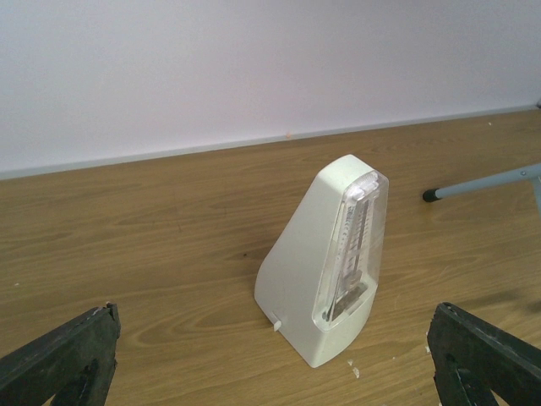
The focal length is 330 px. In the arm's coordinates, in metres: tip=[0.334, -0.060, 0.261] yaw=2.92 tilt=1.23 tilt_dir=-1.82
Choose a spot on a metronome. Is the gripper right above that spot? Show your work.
Metronome: pixel (325, 262)
Where the gripper would land: below the picture
Offset right in the picture ≈ 0.049 m
Offset up in the picture ≈ 0.104 m
Picture right, in the arm's axes = (cos(yaw), sin(yaw)) = (cos(2.92), sin(2.92)) = (-0.976, 0.220)
Picture up, in the arm's axes = (-sin(yaw), cos(yaw)) = (-0.220, -0.976)
Move = offset right × picture right + offset up × picture up = 0.049 × (-0.976, 0.220) + 0.104 × (-0.220, -0.976) = (-0.071, -0.091) m
Goal = tip + move = (0.334, -0.060) + (-0.071, -0.091) = (0.263, -0.151) m
Distance to move = √((-0.071)² + (-0.091)²) = 0.115 m
Lined up (within 0.02 m)? 0.115 ≥ 0.02, so no
